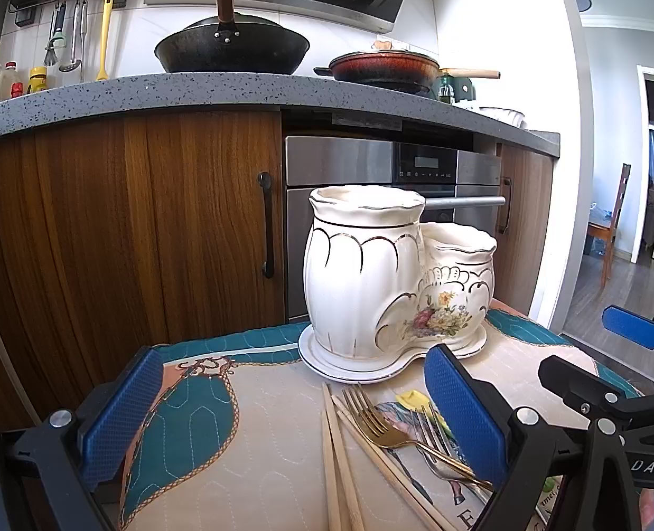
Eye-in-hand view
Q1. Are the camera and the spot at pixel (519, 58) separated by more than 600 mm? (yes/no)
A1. yes

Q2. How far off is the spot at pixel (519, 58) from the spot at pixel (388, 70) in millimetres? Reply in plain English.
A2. Straight line: 680 mm.

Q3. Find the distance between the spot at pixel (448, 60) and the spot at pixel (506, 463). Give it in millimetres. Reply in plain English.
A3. Best guess: 1566 mm.

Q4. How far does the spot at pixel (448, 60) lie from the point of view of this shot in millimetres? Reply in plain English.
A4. About 1180 mm from the camera.

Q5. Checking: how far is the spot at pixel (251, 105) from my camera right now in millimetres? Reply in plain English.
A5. 374 mm from the camera.

